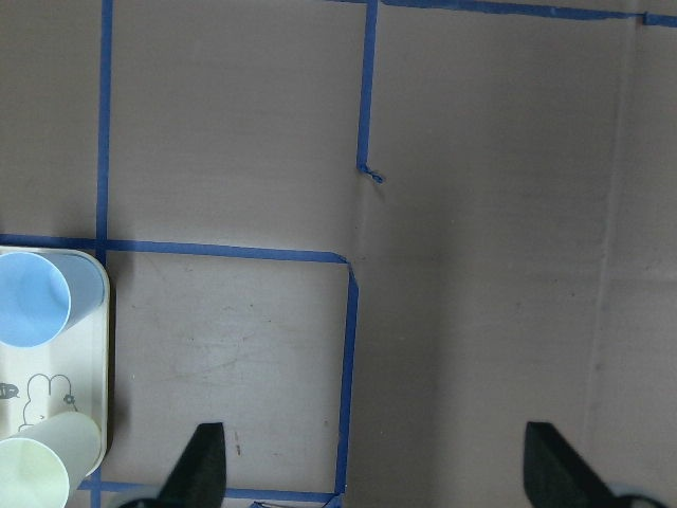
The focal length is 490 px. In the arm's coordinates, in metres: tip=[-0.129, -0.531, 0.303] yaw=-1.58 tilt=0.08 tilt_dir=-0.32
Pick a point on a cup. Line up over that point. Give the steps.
Cup: at (50, 291)
Where the gripper would land: (348, 304)
Error right in the picture ≈ -0.282 m
Error up in the picture ≈ 0.018 m
Picture right, in the arm's axes = (cos(yaw), sin(yaw)) = (cos(-1.58), sin(-1.58)) = (-0.009, -1.000)
Picture up, in the arm's axes = (-sin(yaw), cos(yaw)) = (1.000, -0.009)
Move = error right × picture right + error up × picture up = -0.282 × (-0.009, -1.000) + 0.018 × (1.000, -0.009) = (0.021, 0.282) m
Goal = tip + move = (-0.129, -0.531) + (0.021, 0.282) = (-0.108, -0.249) m
Length of the move = √(0.021² + 0.282²) = 0.283 m
Lined up before moving (within 0.02 m)? 0.283 ≥ 0.02, so no
